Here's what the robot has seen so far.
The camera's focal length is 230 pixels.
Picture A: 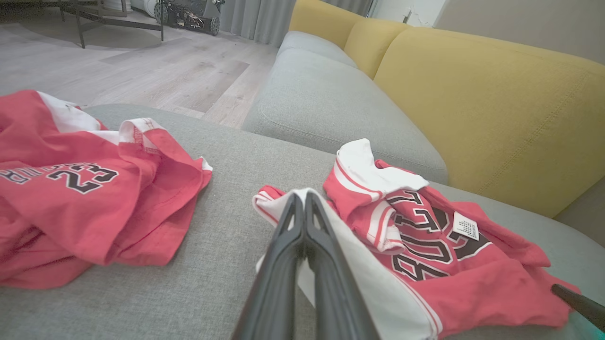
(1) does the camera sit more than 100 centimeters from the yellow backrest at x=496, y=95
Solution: nope
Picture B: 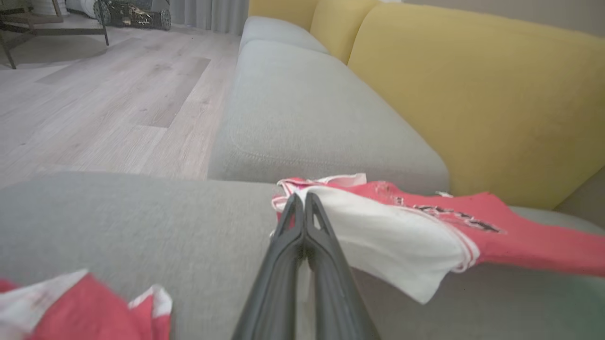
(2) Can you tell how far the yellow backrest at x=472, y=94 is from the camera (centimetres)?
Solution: ~57.0 centimeters
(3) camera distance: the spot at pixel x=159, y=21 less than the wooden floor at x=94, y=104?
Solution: nope
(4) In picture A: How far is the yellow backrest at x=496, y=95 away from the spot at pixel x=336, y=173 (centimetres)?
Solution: ~58.4 centimeters
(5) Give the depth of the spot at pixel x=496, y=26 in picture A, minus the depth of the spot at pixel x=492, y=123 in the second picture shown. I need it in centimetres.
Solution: 49.3 centimeters
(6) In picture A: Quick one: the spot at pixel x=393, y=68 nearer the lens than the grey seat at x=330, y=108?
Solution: nope
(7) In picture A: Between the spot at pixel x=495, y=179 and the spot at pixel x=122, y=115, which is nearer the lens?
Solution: the spot at pixel x=122, y=115
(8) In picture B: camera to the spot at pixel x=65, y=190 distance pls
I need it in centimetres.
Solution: ~24.8 centimeters
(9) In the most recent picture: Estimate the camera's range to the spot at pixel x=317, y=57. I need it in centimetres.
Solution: ~110.3 centimeters
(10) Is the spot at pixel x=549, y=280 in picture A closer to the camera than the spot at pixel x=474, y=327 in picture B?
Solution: nope
